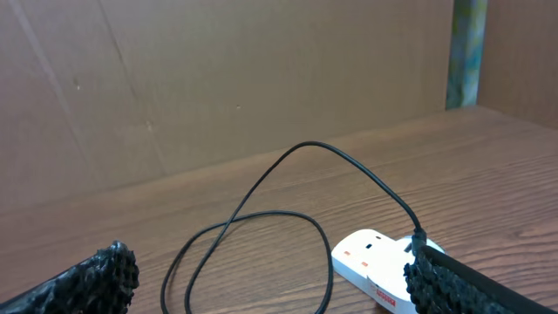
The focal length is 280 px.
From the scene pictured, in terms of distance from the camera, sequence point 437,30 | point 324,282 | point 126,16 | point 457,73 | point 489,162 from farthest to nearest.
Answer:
1. point 457,73
2. point 437,30
3. point 126,16
4. point 489,162
5. point 324,282

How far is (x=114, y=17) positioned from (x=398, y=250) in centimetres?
59.0

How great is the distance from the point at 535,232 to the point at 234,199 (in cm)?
40.3

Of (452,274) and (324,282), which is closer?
(452,274)

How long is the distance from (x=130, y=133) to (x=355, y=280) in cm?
52.2

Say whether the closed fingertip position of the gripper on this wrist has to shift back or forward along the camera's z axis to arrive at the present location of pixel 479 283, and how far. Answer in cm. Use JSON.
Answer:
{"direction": "back", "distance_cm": 2.7}

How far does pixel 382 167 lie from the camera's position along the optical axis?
495 mm

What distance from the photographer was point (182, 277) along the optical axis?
0.35m

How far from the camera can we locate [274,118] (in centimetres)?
62.4

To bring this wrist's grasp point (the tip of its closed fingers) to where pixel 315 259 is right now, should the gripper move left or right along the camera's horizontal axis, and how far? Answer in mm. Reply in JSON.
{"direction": "right", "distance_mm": 46}

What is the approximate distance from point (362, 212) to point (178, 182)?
38.1 centimetres

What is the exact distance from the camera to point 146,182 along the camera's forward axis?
0.62m

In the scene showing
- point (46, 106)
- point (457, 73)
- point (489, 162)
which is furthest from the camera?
point (457, 73)

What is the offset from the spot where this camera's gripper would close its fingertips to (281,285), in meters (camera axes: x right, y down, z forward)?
(0.005, 0.109, 0.217)

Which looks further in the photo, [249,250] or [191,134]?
[191,134]

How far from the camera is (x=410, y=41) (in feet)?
1.98

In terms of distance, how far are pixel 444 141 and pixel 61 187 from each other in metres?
0.80

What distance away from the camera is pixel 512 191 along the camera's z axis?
379mm

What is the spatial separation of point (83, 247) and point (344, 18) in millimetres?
625

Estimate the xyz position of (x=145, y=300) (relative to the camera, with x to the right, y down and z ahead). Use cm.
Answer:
(-15.3, 16.9, 32.7)

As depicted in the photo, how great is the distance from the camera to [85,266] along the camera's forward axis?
7.4 centimetres

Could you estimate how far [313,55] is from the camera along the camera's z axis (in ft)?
1.92

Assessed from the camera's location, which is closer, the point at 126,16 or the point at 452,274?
the point at 452,274

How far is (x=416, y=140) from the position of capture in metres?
0.56

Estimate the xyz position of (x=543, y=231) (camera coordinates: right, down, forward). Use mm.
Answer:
(297, 84, 312)

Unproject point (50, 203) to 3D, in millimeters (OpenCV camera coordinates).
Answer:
(-499, 106, 618)

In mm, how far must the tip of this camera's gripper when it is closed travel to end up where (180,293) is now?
286
